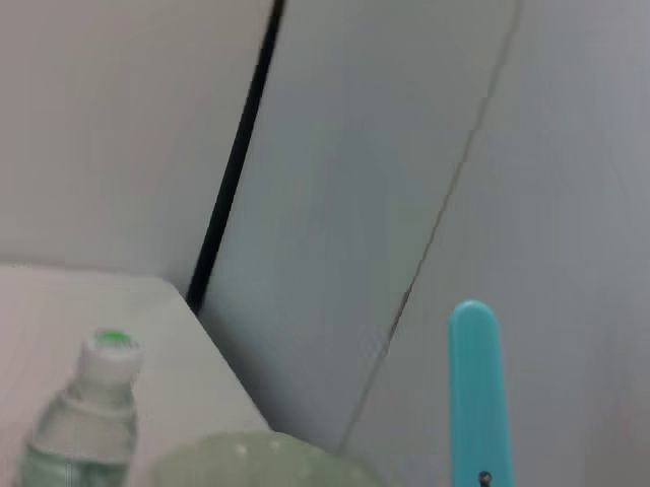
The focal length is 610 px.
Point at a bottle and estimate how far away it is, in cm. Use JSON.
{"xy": [82, 440], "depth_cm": 33.5}
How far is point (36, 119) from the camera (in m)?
0.698
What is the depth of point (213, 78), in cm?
77.1
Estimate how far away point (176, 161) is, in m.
0.799
